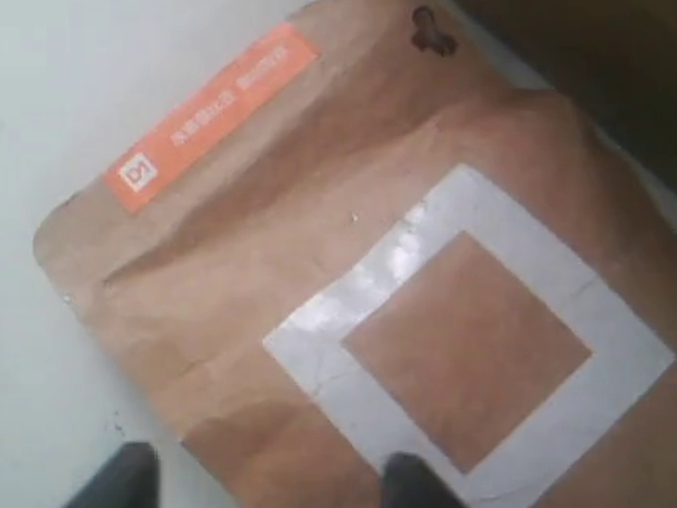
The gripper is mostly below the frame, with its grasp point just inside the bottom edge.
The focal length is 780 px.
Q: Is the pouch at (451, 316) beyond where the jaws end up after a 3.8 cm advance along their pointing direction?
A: Yes
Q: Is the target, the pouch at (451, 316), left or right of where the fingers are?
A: That's right.
